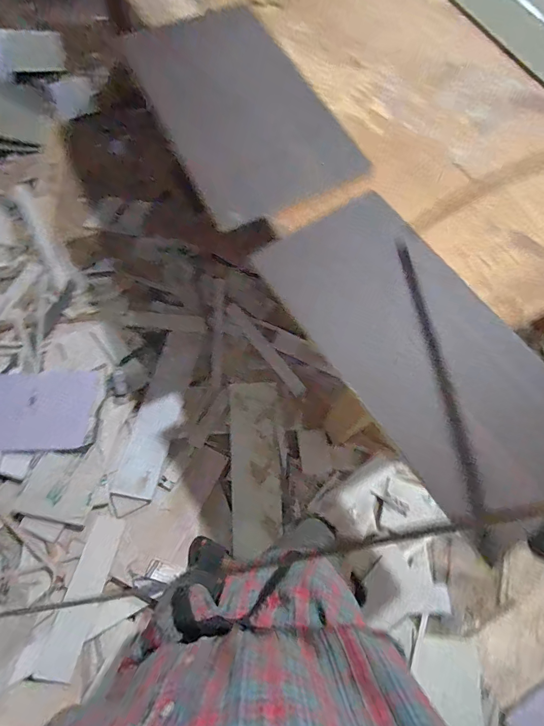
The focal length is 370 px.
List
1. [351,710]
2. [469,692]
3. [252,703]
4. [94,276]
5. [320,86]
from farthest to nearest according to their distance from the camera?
[94,276]
[469,692]
[320,86]
[351,710]
[252,703]

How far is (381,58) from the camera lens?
3.368 ft

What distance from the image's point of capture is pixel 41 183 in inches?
69.76

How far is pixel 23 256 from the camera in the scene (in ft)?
5.413

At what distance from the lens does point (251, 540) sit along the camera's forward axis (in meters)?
1.291

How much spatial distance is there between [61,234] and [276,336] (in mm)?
1127

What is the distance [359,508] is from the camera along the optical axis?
133.7 cm

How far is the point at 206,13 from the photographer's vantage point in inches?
42.16

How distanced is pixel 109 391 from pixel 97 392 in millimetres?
78

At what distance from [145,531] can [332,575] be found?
2.995 ft

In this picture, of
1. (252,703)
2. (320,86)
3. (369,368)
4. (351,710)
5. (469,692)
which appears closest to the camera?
(252,703)

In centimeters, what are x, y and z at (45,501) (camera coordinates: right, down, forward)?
(-77.5, 47.3, 125.7)

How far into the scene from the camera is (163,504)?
130.3cm

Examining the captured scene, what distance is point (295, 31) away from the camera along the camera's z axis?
1.050 m

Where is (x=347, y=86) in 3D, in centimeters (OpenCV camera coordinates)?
(20.7, -76.1, 101.0)

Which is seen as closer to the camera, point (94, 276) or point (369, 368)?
point (369, 368)

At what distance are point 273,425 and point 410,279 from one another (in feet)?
2.679

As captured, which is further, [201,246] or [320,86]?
[201,246]

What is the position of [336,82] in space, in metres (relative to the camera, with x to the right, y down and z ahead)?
(0.176, -0.770, 1.009)

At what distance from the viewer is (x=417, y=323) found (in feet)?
2.587

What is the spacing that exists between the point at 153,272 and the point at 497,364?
1348mm

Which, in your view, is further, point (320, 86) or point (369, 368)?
point (320, 86)

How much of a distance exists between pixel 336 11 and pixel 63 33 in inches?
66.19
